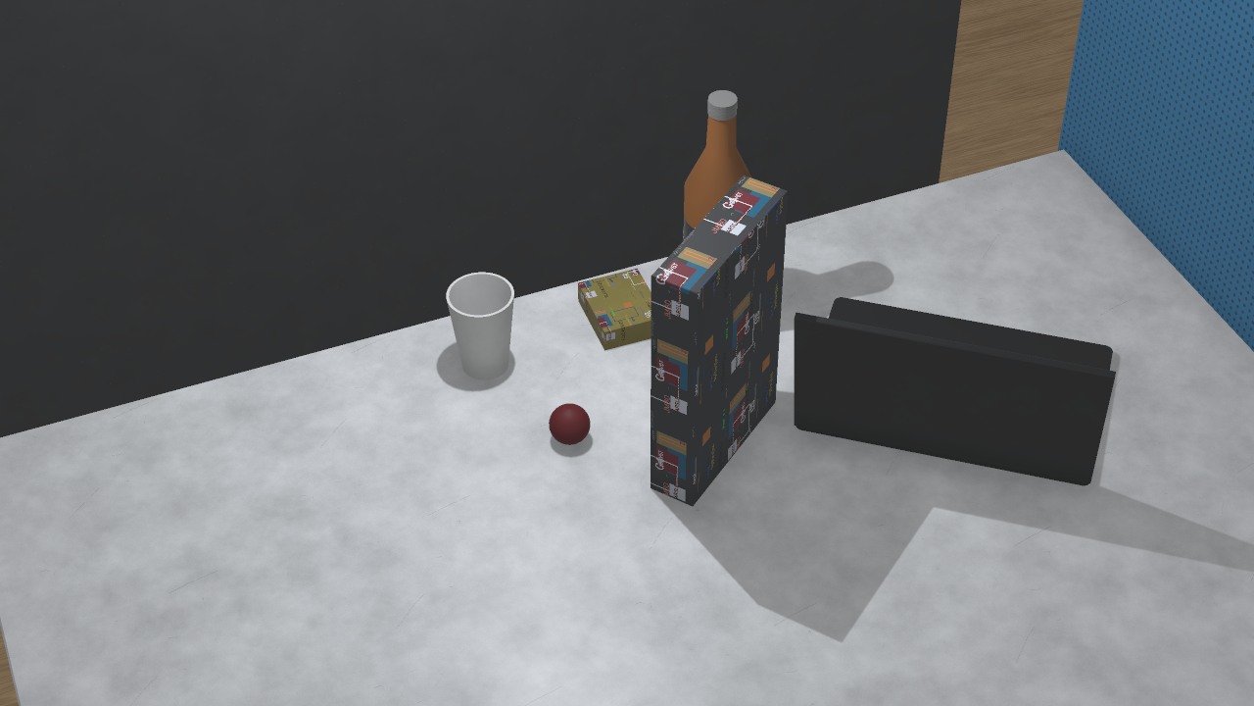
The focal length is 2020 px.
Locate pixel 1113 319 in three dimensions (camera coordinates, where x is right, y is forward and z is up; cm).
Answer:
(54.7, 227.5, 3.8)

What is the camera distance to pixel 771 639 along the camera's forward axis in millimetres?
1942

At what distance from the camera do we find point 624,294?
2.27m

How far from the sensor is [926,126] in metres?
2.82

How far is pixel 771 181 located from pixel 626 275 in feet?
1.77

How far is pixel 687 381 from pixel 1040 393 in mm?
347

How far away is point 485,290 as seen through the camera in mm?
2195

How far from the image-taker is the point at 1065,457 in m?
2.05

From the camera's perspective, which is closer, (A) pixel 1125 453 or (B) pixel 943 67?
(A) pixel 1125 453

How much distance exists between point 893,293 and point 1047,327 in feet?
0.58

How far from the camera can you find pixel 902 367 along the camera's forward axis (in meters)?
2.00

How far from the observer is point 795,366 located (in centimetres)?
205.3

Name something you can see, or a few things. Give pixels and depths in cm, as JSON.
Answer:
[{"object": "laptop", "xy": [952, 388], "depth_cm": 200.9}]

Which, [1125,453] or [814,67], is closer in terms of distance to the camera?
[1125,453]

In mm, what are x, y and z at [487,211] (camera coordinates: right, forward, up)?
(-180, 2610, 183)

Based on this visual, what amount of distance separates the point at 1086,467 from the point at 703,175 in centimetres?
49.6

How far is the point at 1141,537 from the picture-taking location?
80.08 inches
